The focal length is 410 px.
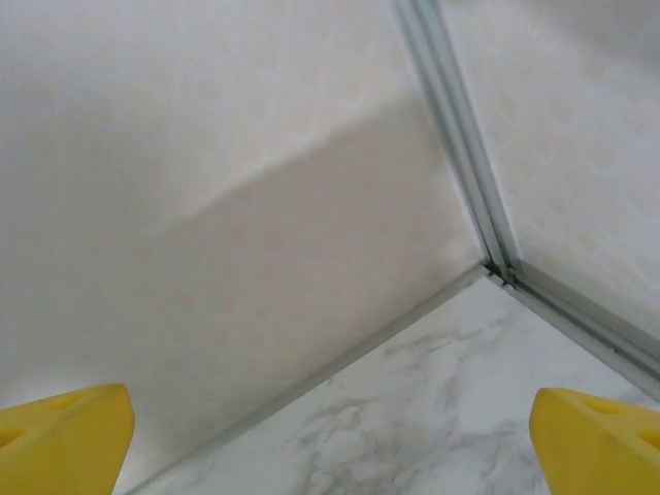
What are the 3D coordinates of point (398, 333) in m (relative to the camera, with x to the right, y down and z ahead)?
(0.090, 0.109, 0.534)

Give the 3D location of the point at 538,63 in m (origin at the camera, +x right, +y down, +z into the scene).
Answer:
(0.173, -0.155, 0.333)

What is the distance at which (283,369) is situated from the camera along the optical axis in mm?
562

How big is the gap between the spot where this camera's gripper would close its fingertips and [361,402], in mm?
410

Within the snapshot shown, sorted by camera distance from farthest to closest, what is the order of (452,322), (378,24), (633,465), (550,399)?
(452,322) → (378,24) → (550,399) → (633,465)

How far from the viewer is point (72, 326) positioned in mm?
444

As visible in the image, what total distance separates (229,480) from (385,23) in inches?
21.04

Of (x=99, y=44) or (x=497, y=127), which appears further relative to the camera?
(x=497, y=127)

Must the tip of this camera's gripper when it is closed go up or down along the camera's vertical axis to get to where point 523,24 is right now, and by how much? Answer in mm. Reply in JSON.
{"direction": "up", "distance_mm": 219}

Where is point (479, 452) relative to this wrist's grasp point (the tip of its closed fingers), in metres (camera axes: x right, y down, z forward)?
(0.138, 0.152, 0.282)

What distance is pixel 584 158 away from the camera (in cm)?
34.8

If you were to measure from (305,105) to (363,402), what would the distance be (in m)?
0.340

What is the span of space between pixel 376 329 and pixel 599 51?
410 mm

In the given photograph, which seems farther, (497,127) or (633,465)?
(497,127)

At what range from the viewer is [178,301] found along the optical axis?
0.471m

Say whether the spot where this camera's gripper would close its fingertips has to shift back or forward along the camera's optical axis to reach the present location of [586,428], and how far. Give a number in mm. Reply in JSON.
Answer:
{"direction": "back", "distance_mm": 18}

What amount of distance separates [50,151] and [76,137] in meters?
0.027

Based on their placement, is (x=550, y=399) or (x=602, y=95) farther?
(x=602, y=95)

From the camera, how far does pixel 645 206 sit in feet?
1.043

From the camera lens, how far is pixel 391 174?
489mm

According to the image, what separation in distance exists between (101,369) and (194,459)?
0.165 meters

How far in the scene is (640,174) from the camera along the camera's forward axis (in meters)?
0.305

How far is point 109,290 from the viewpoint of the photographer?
0.440 meters

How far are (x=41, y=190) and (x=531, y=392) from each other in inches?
20.12

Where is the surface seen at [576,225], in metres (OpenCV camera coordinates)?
(0.249, -0.026, 0.407)

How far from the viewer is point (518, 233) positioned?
0.523m

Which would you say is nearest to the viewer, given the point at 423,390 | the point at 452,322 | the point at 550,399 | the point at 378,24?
the point at 550,399
